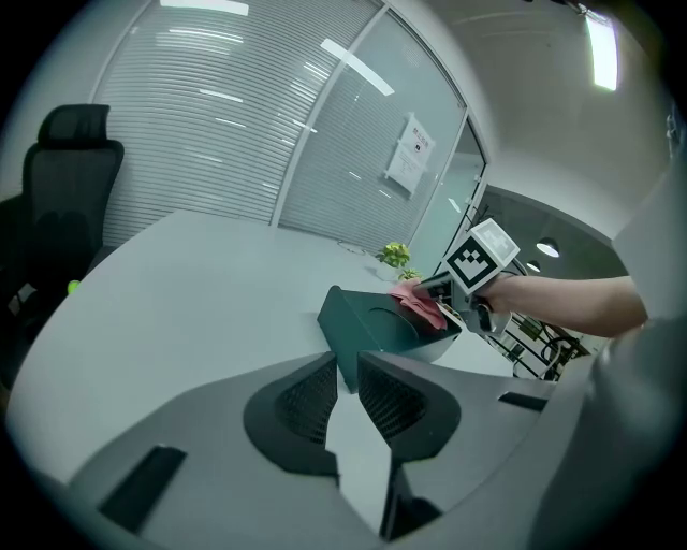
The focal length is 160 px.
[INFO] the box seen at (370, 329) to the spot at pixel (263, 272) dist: 28 centimetres
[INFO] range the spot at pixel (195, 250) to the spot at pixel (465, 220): 237 centimetres
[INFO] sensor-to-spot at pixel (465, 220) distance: 168 centimetres
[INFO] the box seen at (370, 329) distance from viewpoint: 19 centimetres
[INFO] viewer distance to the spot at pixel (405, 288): 33 centimetres
